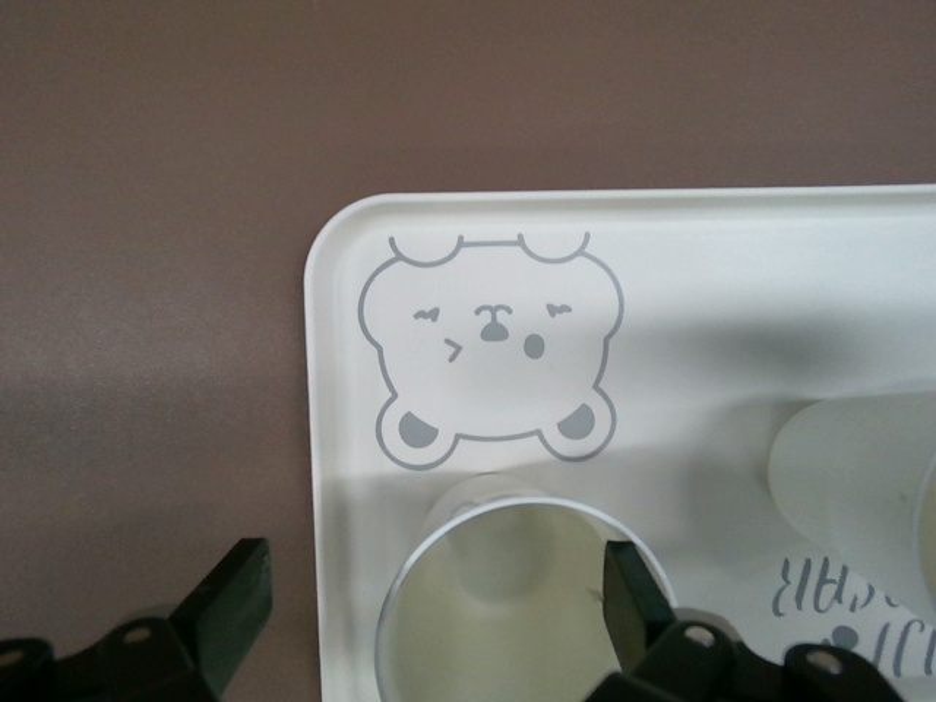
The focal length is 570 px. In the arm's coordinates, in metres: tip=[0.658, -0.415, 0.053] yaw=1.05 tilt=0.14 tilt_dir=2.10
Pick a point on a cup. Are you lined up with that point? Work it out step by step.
Cup: at (497, 622)
Going straight down, the gripper lands at: (436, 535)
Error right in the image: about 0.022 m
Error up in the image: about -0.039 m
Image right, in the arm's axes = (cos(yaw), sin(yaw)) = (cos(1.05), sin(1.05)) = (0.498, 0.867)
Image up, in the arm's axes = (-sin(yaw), cos(yaw)) = (-0.867, 0.498)
Move = error right * image right + error up * image up = 0.022 * (0.498, 0.867) + (-0.039) * (-0.867, 0.498) = (0.045, 0.000) m
New position = tip + move = (0.658, -0.415) + (0.045, 0.000) = (0.703, -0.415) m
Distance to move = sqrt(0.045^2 + 0.000^2) = 0.045 m
Lined up (within 0.02 m)? 0.045 >= 0.02, so no
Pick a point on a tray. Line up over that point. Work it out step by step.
Tray: at (440, 236)
Going straight down, the gripper lands at: (436, 535)
Error right in the image: about 0.004 m
Error up in the image: about 0.110 m
Image right, in the arm's axes = (cos(yaw), sin(yaw)) = (cos(1.05), sin(1.05)) = (0.498, 0.867)
Image up, in the arm's axes = (-sin(yaw), cos(yaw)) = (-0.867, 0.498)
Move = error right * image right + error up * image up = 0.004 * (0.498, 0.867) + 0.110 * (-0.867, 0.498) = (-0.093, 0.058) m
New position = tip + move = (0.658, -0.415) + (-0.093, 0.058) = (0.565, -0.357) m
Distance to move = sqrt((-0.093)^2 + 0.058^2) = 0.110 m
Lined up to begin with (within 0.02 m)? 0.110 >= 0.02, so no
